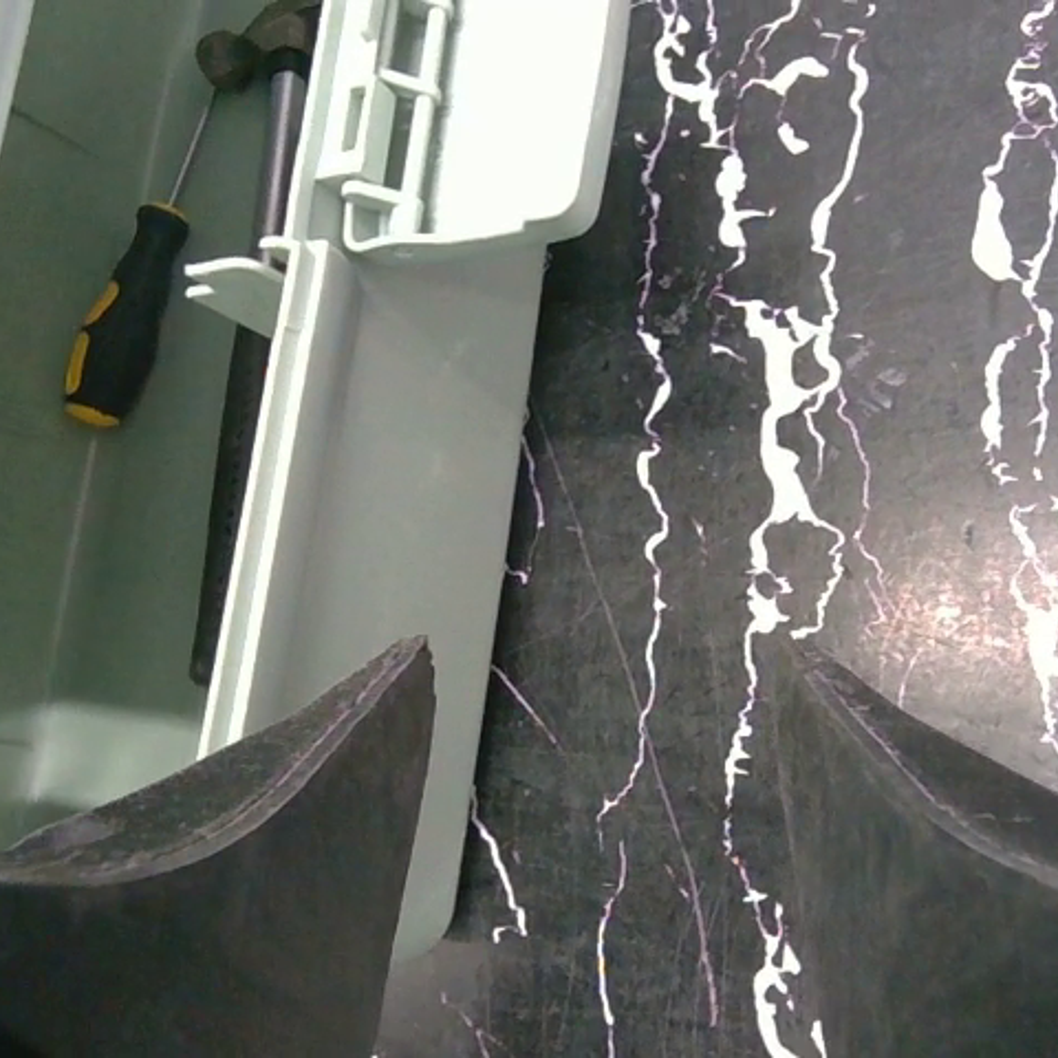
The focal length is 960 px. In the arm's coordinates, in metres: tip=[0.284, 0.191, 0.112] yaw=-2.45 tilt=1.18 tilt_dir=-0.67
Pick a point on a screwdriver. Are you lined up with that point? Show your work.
Screwdriver: pixel (122, 309)
Going straight down, the gripper lands at: (781, 706)
Offset right in the picture ≈ -0.196 m
Offset up in the picture ≈ 0.133 m
Picture right, in the arm's axes = (cos(yaw), sin(yaw)) = (cos(-2.45), sin(-2.45)) = (-0.770, -0.638)
Picture up, in the arm's axes = (-sin(yaw), cos(yaw)) = (0.638, -0.770)
Move = offset right × picture right + offset up × picture up = -0.196 × (-0.770, -0.638) + 0.133 × (0.638, -0.770) = (0.236, 0.023) m
New position = tip + move = (0.284, 0.191) + (0.236, 0.023) = (0.520, 0.214) m
Length of the move = √(0.236² + 0.023²) = 0.237 m
Lined up (within 0.02 m)? 0.237 ≥ 0.02, so no
